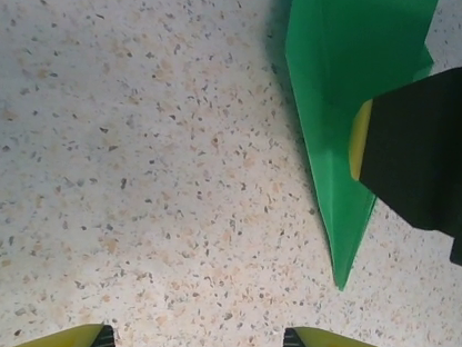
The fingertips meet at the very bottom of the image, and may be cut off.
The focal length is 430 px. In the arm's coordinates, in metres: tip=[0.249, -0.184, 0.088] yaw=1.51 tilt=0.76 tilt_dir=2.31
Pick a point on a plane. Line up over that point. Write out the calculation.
Plane: pixel (360, 43)
Where the gripper would land: (81, 287)
Offset right in the picture ≈ 0.135 m
Offset up in the picture ≈ 0.114 m
Picture right, in the arm's axes = (cos(yaw), sin(yaw)) = (cos(1.51), sin(1.51)) = (0.061, 0.998)
Picture up, in the arm's axes = (-sin(yaw), cos(yaw)) = (-0.998, 0.061)
Move = offset right · picture right + offset up · picture up = 0.135 · (0.061, 0.998) + 0.114 · (-0.998, 0.061) = (-0.106, 0.142) m
Goal = tip + move = (0.249, -0.184) + (-0.106, 0.142) = (0.143, -0.042) m
Length of the move = √((-0.106)² + 0.142²) = 0.177 m
Lined up already (within 0.02 m)? 0.177 ≥ 0.02, so no
